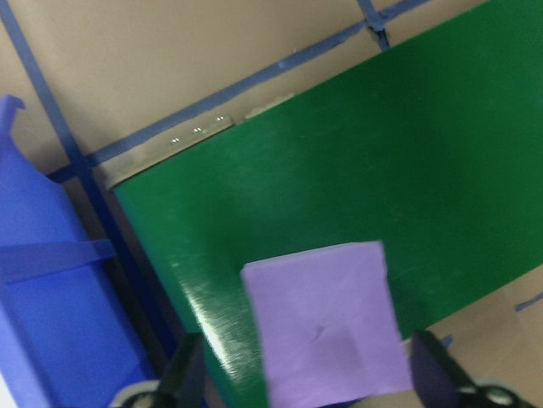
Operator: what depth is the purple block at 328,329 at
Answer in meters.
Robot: around 0.215 m
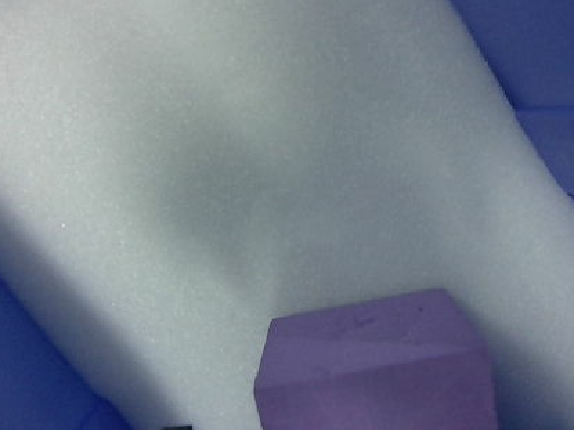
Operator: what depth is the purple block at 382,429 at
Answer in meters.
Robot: around 0.158 m
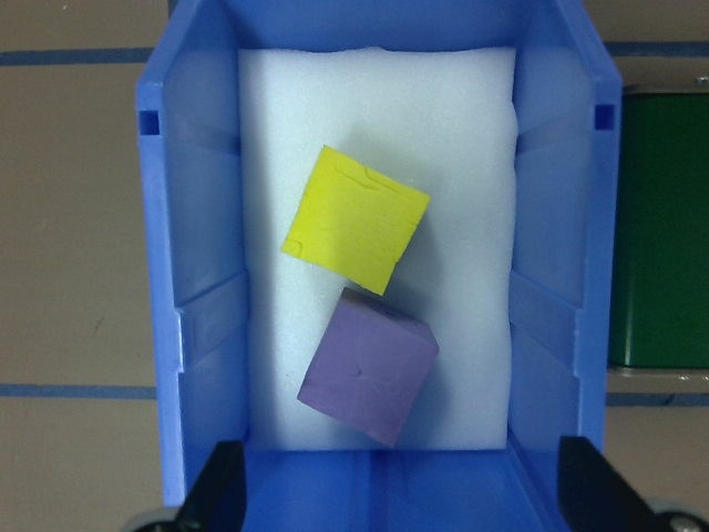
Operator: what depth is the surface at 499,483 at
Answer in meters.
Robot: around 0.312 m
